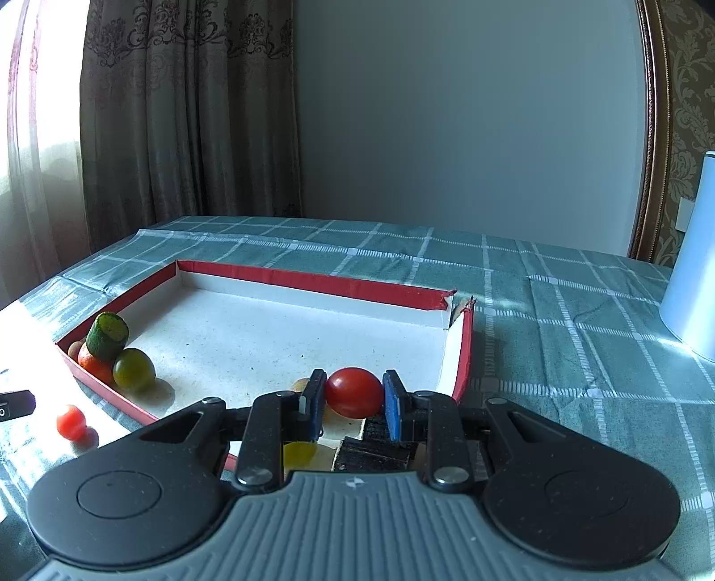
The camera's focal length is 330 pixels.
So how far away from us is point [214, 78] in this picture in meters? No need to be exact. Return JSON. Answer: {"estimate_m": 0.83}
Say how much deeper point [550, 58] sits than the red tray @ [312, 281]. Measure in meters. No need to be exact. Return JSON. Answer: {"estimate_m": 0.34}
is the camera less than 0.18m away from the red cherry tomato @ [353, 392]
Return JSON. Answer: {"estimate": true}
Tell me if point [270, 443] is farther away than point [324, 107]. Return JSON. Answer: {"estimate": false}
